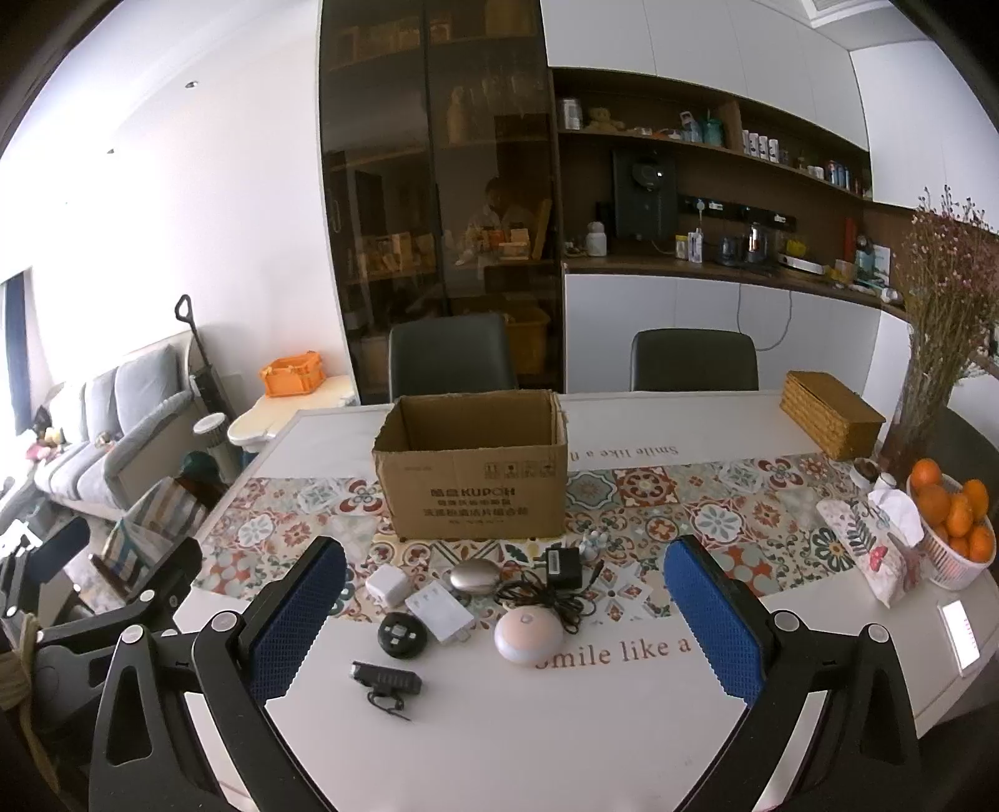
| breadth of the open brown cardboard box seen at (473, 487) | 23.2 centimeters |
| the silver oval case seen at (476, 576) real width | 6.1 centimeters |
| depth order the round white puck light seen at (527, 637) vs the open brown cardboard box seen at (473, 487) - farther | the open brown cardboard box |
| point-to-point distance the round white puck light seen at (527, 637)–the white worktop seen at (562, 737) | 11.4 centimeters |
